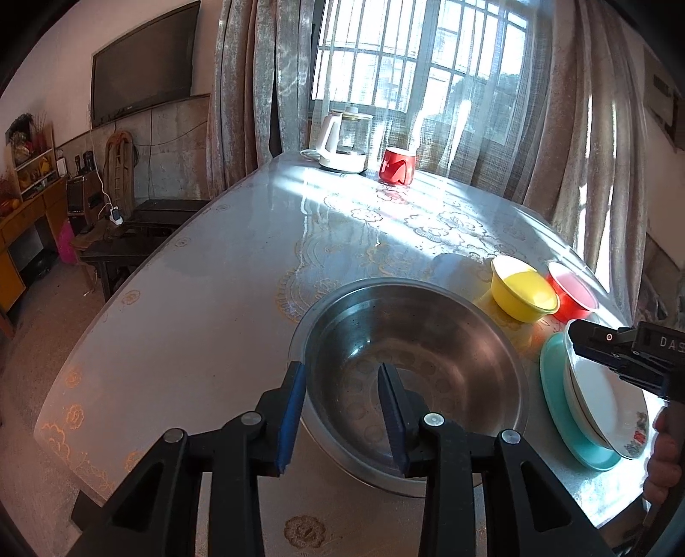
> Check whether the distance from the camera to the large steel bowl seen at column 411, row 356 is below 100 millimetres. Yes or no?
No.
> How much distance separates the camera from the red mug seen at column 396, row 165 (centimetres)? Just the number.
56.9
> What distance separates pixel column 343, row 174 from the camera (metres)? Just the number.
0.629
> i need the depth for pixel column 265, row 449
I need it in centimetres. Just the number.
6.5
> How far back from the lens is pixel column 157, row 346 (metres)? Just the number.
0.199
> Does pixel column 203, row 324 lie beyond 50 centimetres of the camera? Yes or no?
No.
